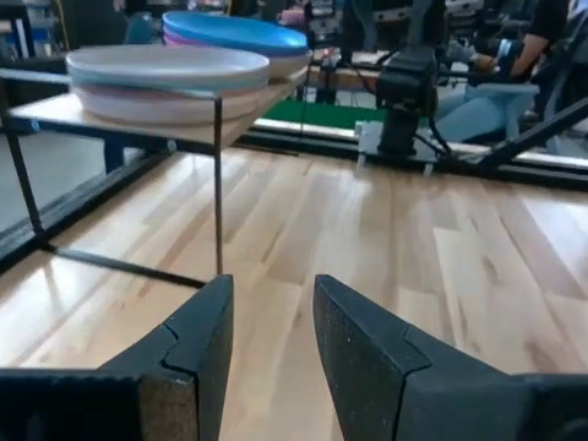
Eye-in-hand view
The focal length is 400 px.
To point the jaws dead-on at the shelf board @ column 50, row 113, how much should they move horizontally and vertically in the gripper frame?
17.8 centimetres to the left and 2.9 centimetres up.

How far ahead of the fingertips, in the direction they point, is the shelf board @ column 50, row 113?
~25.9 centimetres.

